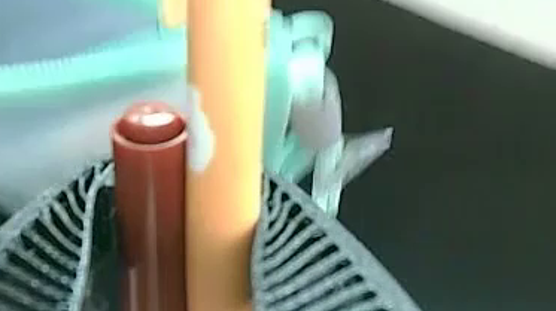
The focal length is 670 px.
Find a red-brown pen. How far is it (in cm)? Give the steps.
Location: (149, 137)
Opposite edges: (121, 261), (184, 261)
Apparent span = 184 - 121 = 63 px
Actual span ~ 1.1 cm
Depth = focal length * actual span / apparent span = 670 * 1.1 / 63 = 11.7 cm
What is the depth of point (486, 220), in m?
0.369
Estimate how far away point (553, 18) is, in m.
0.407
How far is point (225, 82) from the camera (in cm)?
10.0
